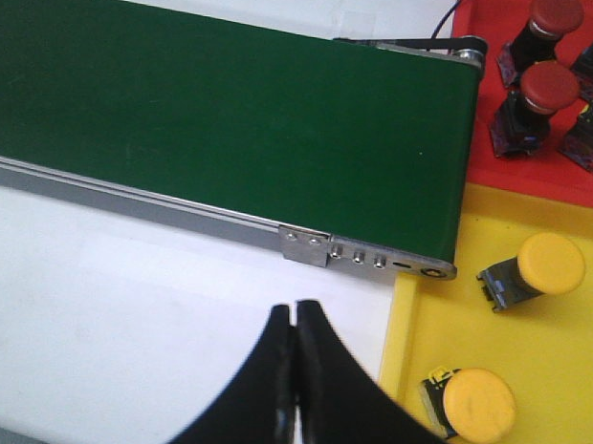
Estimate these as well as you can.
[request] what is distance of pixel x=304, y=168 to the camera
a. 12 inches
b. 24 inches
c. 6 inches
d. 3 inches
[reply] a. 12 inches
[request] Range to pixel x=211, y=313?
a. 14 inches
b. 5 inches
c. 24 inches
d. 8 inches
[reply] a. 14 inches
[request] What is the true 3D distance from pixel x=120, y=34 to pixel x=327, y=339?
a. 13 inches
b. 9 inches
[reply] a. 13 inches
